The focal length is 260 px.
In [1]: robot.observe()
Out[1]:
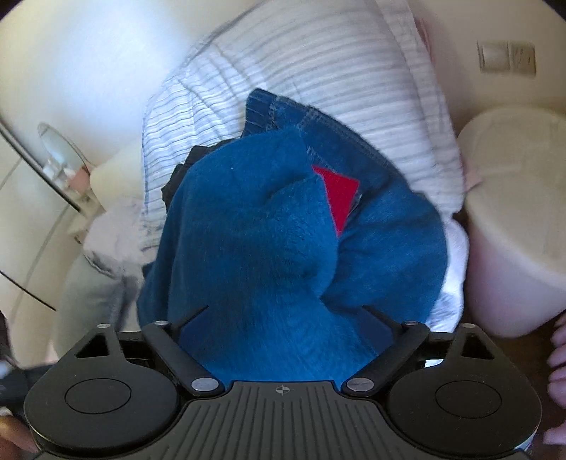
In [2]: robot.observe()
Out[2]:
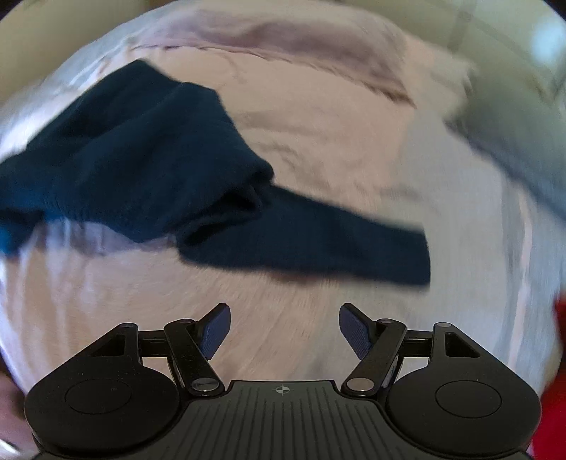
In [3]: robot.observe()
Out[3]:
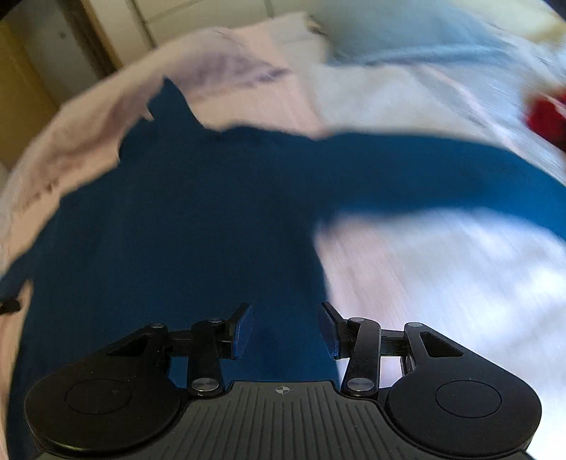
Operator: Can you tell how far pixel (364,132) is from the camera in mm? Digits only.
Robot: 297
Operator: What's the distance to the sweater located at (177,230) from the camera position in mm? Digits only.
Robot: 262
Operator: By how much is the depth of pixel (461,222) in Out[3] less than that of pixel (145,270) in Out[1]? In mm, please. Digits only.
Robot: 346
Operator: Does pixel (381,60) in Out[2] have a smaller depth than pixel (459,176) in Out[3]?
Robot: No.
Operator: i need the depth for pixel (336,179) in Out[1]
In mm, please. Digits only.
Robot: 310
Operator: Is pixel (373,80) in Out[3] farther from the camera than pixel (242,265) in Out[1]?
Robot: Yes.
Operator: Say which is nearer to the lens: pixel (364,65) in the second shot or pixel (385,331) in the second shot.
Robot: pixel (385,331) in the second shot
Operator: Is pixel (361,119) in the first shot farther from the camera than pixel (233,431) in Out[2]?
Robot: Yes.
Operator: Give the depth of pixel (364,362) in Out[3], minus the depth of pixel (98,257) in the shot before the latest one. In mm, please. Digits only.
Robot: -172
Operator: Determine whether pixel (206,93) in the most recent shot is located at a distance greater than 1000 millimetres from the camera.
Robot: No.
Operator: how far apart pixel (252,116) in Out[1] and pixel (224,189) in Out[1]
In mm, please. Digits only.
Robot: 165
